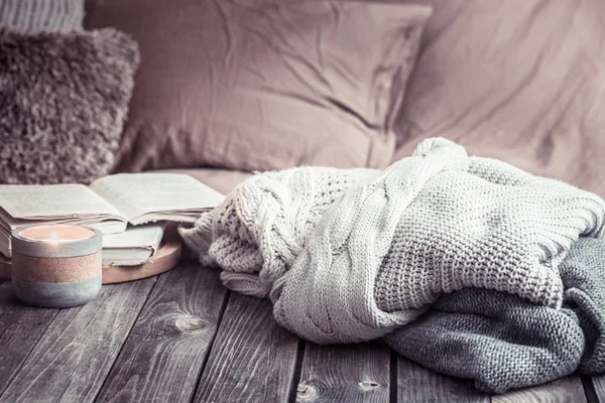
[request] what is distance of the white wax candle located at <56, 233> to the camera
(Unit: inches) Tell me briefly.
[reply] I'd estimate 46.6 inches.
[request] Compare the book page located at <155, 193> with point <337, 303>: which one is closer to the camera? Tell me briefly.
[reply] Point <337, 303> is closest.
[request] Could you figure out which of the candle holder and point <407, 120> is farther away? Tell me briefly.
[reply] My answer is point <407, 120>.
[request] Distance of point <304, 188> from the lens? (Unit: inches) Tell me briefly.
[reply] Roughly 46.9 inches.
[request] How far does the camera sit from point <186, 35>? (Unit: inches) Tell me briefly.
[reply] Somewhere near 61.5 inches.
[request] Any idea how far the book page located at <155, 193> is from the candle holder located at <56, 264>? (Unit: inches) Tell me briefly.
[reply] I get 7.4 inches.
[request] Estimate the distance that separates the white wax candle located at <56, 233> and point <186, 35>. (Unit: inches) Tell me briefly.
[reply] Estimated: 18.1 inches.
